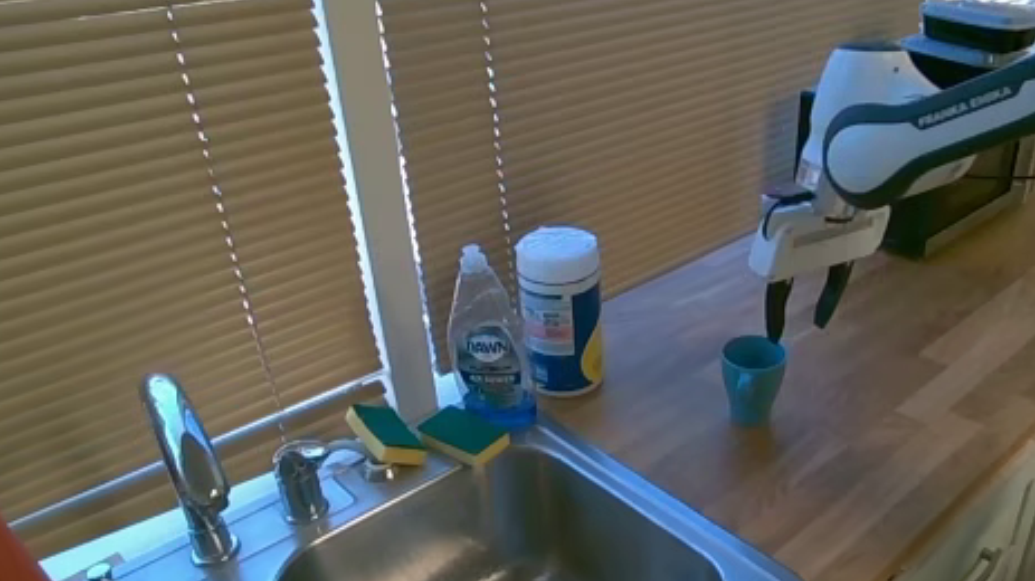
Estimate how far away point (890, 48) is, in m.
0.909
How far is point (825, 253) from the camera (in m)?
1.036
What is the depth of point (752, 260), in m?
1.000
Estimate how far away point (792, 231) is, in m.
0.977
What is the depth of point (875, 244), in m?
1.089
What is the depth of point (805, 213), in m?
0.983
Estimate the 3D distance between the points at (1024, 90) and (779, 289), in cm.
36.6
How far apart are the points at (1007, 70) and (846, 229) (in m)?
0.320
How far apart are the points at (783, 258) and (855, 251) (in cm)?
12.7
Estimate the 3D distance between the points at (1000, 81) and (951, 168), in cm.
14.9
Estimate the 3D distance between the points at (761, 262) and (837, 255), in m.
0.116
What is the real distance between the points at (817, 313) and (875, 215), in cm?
14.5
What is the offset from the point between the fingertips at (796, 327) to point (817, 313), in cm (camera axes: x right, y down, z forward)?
3.0, -1.7, 2.3
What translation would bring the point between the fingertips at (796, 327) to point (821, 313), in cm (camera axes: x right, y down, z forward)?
3.4, -1.7, 1.7
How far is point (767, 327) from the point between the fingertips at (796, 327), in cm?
5.0
